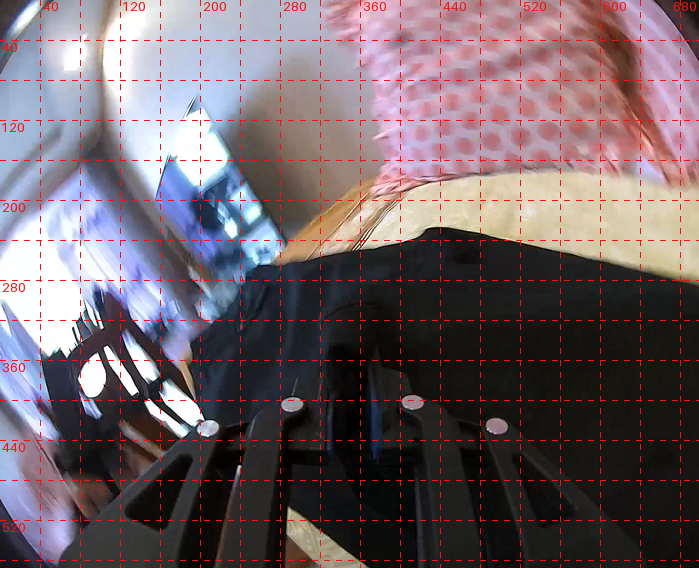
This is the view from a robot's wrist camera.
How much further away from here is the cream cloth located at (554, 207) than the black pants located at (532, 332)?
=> The cream cloth located at (554, 207) is farther by 3.4 inches.
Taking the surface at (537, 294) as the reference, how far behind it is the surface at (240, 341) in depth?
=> About 5.3 inches further away.
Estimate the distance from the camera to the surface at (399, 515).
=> Maybe 3.8 inches.
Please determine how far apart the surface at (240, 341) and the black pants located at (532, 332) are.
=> I get 10.7 inches.
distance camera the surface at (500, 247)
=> The surface at (500, 247) sits about 7.6 inches away.
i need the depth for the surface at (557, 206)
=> 8.4 inches or so.
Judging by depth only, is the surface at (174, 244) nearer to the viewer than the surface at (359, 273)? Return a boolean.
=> False
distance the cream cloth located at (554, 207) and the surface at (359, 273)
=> About 8.4 inches.
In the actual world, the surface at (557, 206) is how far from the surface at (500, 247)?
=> Best guess: 4.2 inches.
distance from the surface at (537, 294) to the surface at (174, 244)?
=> Around 142.7 inches, point to point.
